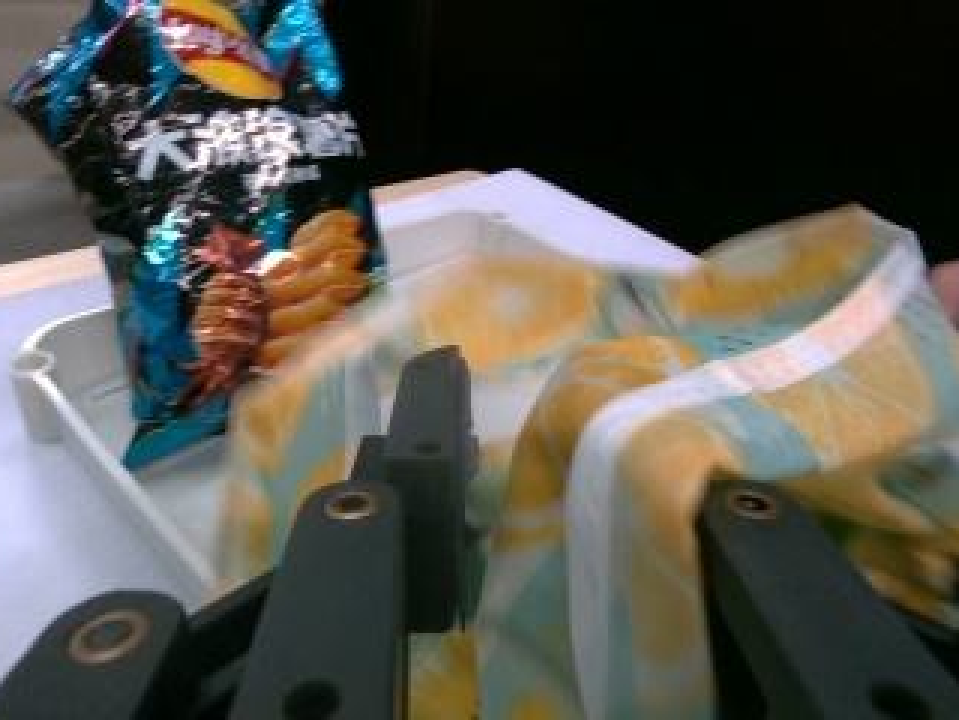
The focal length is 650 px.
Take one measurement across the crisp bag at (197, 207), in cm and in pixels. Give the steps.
Real span: about 11.8 cm
Edges: (102, 238), (362, 154)
Span in the image = sqrt((362 - 102)^2 + (238 - 154)^2) = 273 px
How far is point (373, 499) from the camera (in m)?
0.073
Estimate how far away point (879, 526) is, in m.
0.090
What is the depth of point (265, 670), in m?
0.051
